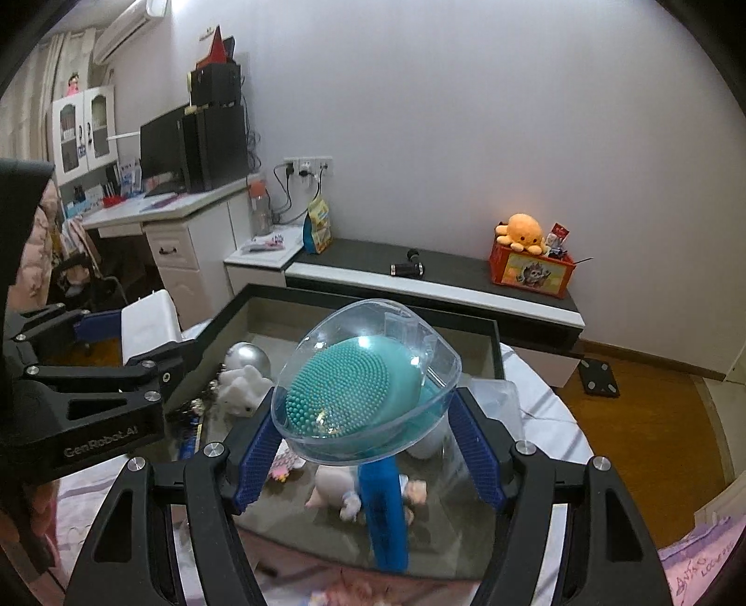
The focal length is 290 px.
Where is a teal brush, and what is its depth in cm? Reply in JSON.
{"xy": [363, 382], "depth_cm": 9.7}
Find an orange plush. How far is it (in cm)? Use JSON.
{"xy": [521, 234], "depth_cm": 89.2}
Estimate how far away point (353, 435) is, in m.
0.088
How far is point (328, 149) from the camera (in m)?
1.069
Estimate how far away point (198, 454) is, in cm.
6.9
